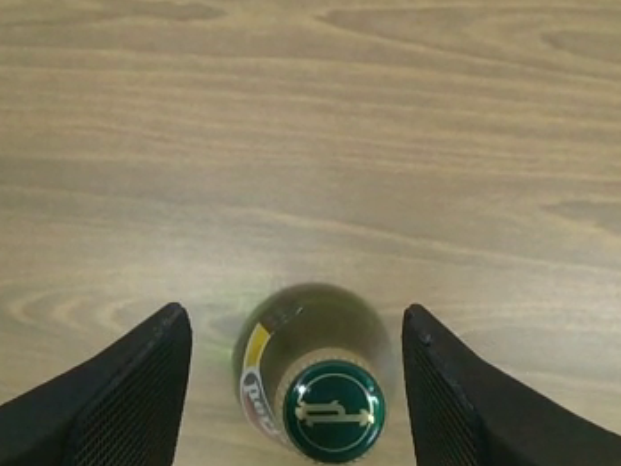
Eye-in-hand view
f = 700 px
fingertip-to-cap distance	0.03 m
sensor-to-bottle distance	0.17 m
